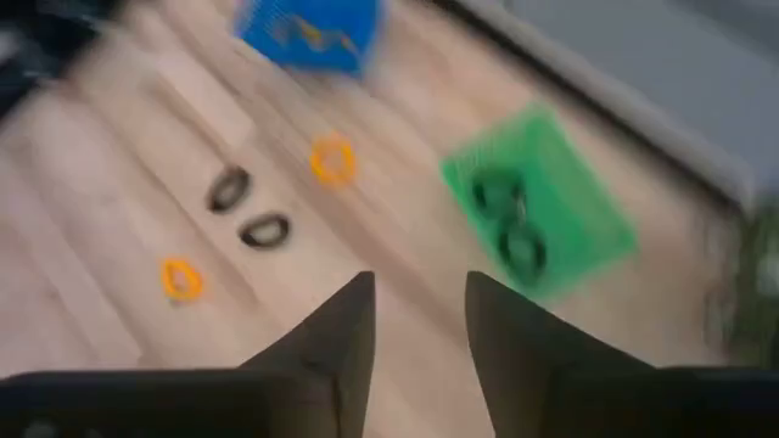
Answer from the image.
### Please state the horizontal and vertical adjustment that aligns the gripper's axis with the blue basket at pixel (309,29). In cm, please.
Left by 10 cm, up by 11 cm

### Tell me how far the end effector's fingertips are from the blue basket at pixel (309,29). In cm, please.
Approx. 45 cm

